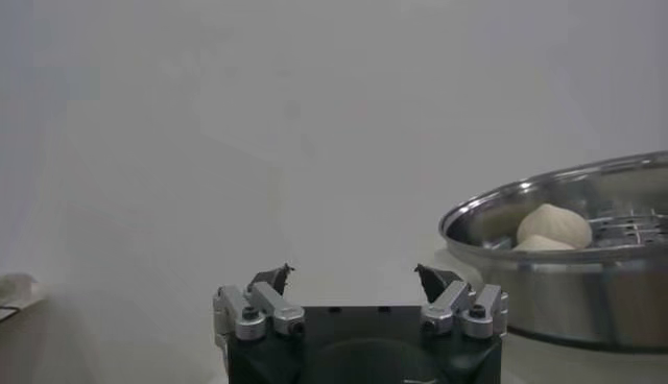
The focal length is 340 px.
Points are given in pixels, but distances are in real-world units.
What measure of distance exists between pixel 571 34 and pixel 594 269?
628 mm

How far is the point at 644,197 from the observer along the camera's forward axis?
0.395 meters

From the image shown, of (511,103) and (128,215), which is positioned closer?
(128,215)

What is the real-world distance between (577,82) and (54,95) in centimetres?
96.0

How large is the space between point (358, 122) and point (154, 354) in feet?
1.895

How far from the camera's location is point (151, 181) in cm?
60.5

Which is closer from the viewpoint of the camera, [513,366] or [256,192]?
[513,366]

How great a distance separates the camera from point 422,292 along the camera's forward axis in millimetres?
690

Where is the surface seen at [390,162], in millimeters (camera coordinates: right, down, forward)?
(105, -59, 651)

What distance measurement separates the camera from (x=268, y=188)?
2.068 ft

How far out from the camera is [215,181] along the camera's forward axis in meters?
0.618

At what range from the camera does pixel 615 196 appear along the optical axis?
409 mm

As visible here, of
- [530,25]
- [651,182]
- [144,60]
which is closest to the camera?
[651,182]

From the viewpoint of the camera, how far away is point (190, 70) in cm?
59.4

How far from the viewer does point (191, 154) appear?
60.8 centimetres

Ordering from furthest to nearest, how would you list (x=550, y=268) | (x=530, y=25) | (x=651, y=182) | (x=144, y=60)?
(x=530, y=25) > (x=144, y=60) > (x=651, y=182) > (x=550, y=268)

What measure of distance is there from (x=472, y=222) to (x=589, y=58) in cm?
51.4

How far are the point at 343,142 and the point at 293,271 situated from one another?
262 mm

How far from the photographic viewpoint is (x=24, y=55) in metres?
0.560

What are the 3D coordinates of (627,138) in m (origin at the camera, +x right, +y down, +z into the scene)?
(0.602, -0.114, 0.700)

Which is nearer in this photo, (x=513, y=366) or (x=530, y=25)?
(x=513, y=366)

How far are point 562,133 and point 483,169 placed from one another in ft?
0.587

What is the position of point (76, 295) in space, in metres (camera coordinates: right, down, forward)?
(-0.465, 0.183, 0.610)
